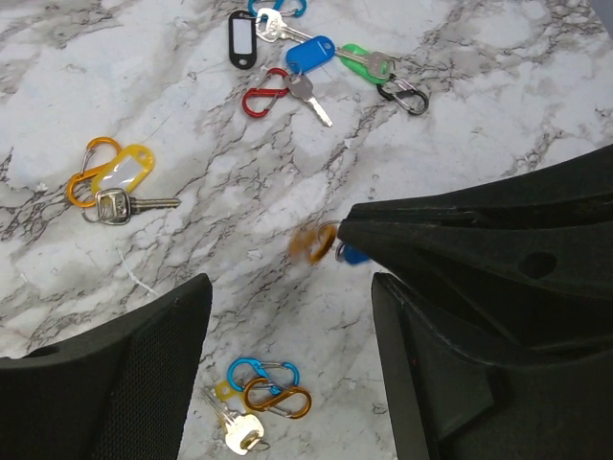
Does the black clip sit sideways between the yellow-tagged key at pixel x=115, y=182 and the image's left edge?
no
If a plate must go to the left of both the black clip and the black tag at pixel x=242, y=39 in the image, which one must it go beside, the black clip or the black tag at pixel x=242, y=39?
the black tag
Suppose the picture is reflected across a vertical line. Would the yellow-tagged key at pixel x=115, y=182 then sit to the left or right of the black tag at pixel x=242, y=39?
right
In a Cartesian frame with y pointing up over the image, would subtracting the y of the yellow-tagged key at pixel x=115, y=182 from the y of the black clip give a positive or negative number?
positive
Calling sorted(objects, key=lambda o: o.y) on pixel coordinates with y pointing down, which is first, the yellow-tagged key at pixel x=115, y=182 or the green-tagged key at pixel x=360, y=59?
the green-tagged key
